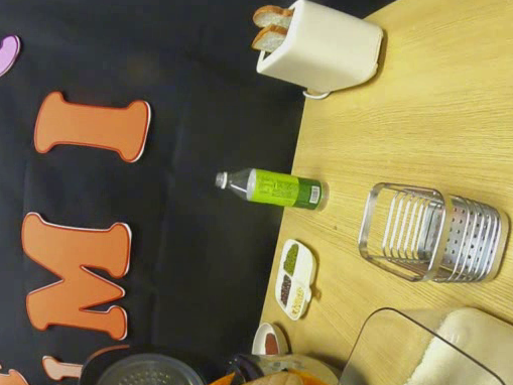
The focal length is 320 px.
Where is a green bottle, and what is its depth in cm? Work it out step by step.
Position in the image: (262, 185)
Endpoints: (216, 179), (325, 195)
Apparent size = √((325 - 216)² + (195 - 179)²) = 110 px
Physical size ≈ 20.3 cm
Depth = focal length · physical size / apparent size = 320 · 20.3 / 110 = 59.1 cm
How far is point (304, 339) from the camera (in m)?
0.618
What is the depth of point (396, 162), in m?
0.403
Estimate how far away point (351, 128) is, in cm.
53.5
